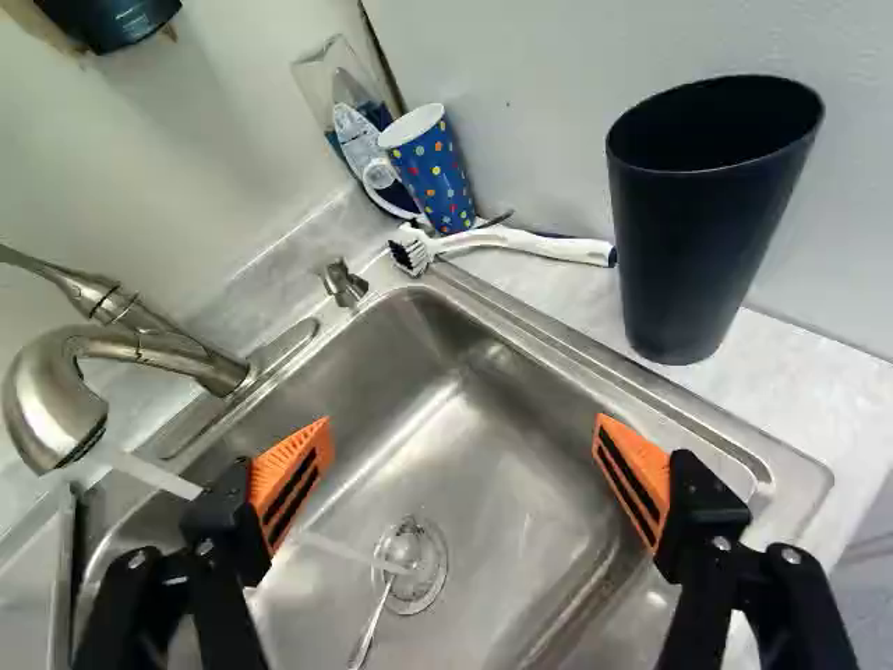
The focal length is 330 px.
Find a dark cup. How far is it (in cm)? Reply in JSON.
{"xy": [715, 210], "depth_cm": 14.8}
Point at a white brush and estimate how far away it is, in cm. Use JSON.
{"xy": [523, 243], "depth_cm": 38.8}
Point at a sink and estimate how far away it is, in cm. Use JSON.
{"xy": [489, 419], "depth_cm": 51.4}
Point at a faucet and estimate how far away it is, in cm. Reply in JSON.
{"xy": [140, 346], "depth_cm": 31.3}
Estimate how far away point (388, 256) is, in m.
0.515
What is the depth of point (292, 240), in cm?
48.6
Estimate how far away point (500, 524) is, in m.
0.435
